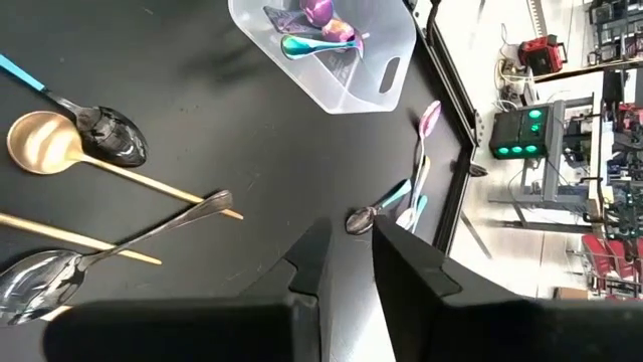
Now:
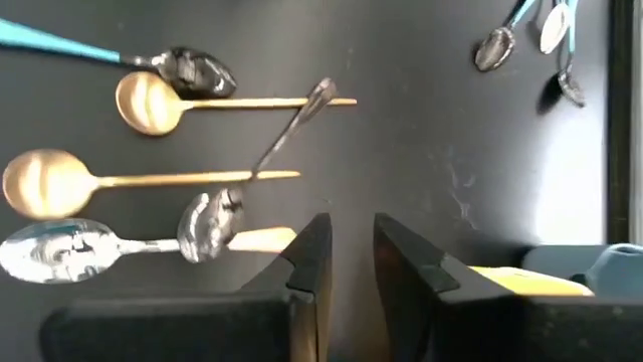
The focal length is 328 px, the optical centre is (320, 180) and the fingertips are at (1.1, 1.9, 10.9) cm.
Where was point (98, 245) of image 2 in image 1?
out of view
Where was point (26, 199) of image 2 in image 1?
out of view
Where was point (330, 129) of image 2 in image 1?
[210, 232]
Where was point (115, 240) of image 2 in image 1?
out of view
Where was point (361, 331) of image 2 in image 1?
out of view
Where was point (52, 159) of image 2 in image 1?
out of view
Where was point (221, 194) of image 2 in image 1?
[69, 257]
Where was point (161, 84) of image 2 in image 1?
[71, 131]
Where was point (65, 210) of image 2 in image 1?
out of view
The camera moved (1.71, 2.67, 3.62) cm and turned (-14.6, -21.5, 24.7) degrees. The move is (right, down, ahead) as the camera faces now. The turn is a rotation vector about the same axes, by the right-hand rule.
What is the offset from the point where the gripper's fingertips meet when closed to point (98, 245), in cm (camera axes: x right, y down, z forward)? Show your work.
In image 1: out of view, so can't triangulate
Depth by eye ≈ 19.6 cm
Right of the camera ≈ -13.4 cm
Down from the camera ≈ 4.0 cm
Offset = (right, down, depth) - fingertips = (-13.4, 4.0, 19.6) - (1.1, 1.9, 10.9) = (-14.5, 2.1, 8.7) cm
Between the fingers? no
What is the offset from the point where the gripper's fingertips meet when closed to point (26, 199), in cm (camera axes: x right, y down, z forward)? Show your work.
In image 1: out of view, so can't triangulate
Depth by eye ≈ 17.9 cm
Right of the camera ≈ -16.2 cm
Down from the camera ≈ 1.1 cm
Offset = (right, down, depth) - fingertips = (-16.2, 1.1, 17.9) - (1.1, 1.9, 10.9) = (-17.3, -0.8, 7.0) cm
Between the fingers? no
